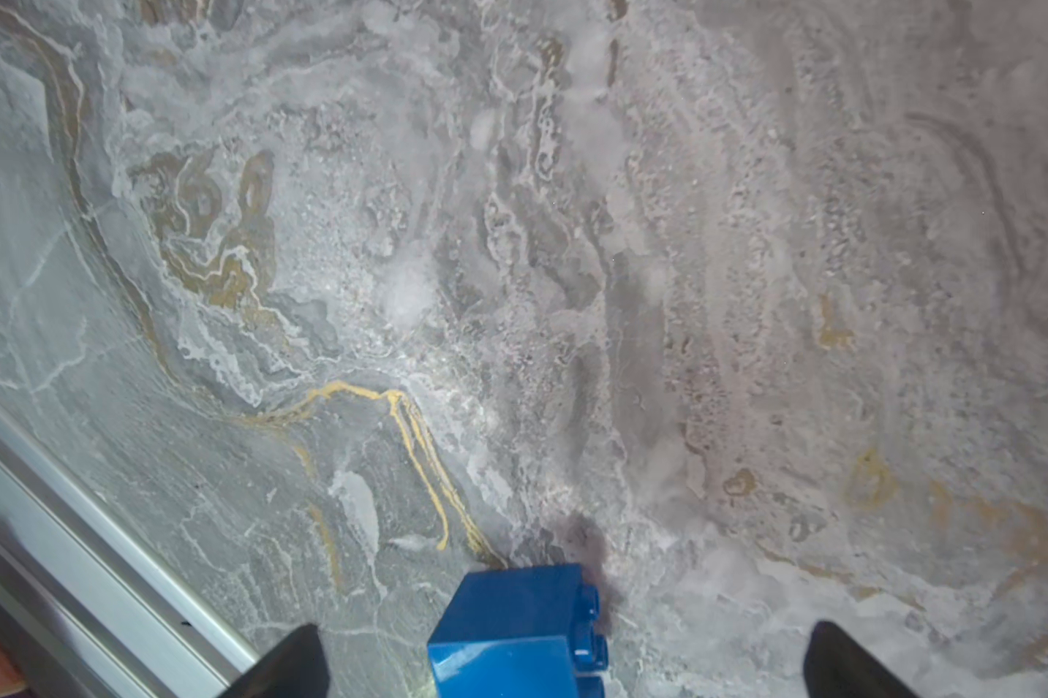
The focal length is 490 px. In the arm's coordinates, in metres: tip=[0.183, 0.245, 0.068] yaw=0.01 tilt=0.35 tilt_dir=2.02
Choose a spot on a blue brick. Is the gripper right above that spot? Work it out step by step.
Blue brick: pixel (515, 647)
Where the gripper would land: (585, 516)
Offset right in the picture ≈ -0.014 m
Offset up in the picture ≈ -0.021 m
Picture right, in the arm's axes = (cos(yaw), sin(yaw)) = (cos(0.01), sin(0.01)) = (1.000, 0.010)
Picture up, in the arm's axes = (-sin(yaw), cos(yaw)) = (-0.010, 1.000)
Move = offset right × picture right + offset up × picture up = -0.014 × (1.000, 0.010) + (-0.021) × (-0.010, 1.000) = (-0.014, -0.021) m
Target = tip + move = (0.183, 0.245) + (-0.014, -0.021) = (0.169, 0.224) m
Length of the move = √((-0.014)² + (-0.021)²) = 0.025 m
Lined up (within 0.02 m)? 0.025 ≥ 0.02, so no
